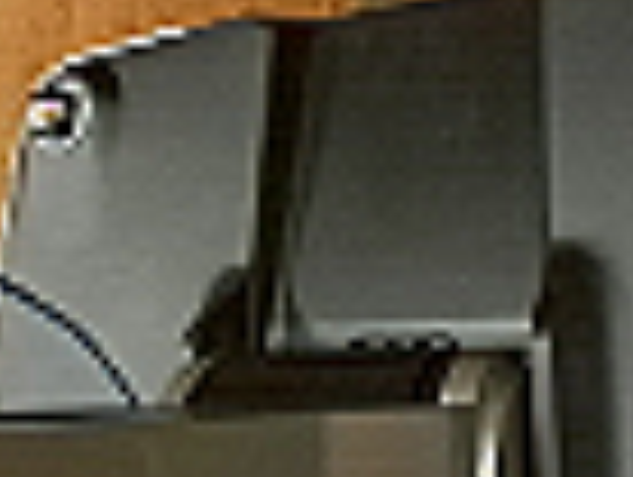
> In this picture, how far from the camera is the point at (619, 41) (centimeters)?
Roughly 42 cm.
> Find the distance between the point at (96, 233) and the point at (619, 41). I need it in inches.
They're about 14 in apart.
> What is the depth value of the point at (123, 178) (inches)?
The camera is 23 in from the point at (123, 178).
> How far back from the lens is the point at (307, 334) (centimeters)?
About 53 cm from the camera.
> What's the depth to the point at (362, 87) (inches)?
Looks like 22 in.
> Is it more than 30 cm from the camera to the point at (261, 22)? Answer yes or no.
yes
